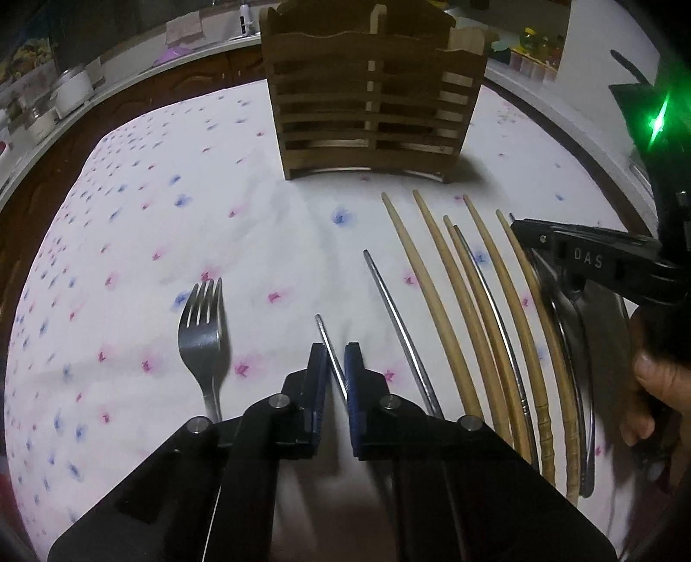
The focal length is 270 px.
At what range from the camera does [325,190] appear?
187 millimetres

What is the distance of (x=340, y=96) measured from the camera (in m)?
0.143

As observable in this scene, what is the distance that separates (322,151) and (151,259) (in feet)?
0.481

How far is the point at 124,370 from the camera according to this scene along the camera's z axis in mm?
114

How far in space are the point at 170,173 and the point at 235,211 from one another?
0.370 feet

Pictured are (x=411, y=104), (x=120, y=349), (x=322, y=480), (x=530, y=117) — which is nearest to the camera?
(x=322, y=480)

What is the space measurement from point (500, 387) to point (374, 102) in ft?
0.619

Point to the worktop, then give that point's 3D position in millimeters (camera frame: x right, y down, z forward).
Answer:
[259,242], at (-46, -26, 161)

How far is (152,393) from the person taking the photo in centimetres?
11.0

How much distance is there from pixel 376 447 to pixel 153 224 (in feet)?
0.697

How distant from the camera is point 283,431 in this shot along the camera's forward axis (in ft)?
0.225

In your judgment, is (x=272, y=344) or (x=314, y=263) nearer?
(x=272, y=344)

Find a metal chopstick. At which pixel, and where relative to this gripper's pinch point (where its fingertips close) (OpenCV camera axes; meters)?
(329, 346), offset (-0.001, -0.004, -0.003)

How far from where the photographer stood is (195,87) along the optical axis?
0.783 meters

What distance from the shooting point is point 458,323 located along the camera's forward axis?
0.133m

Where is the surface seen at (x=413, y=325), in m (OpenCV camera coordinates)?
(0.042, 0.022, 0.133)

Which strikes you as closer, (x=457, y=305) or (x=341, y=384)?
(x=341, y=384)

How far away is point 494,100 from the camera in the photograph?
33.6 cm

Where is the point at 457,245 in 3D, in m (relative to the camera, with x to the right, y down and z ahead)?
(0.082, -0.025, 0.162)
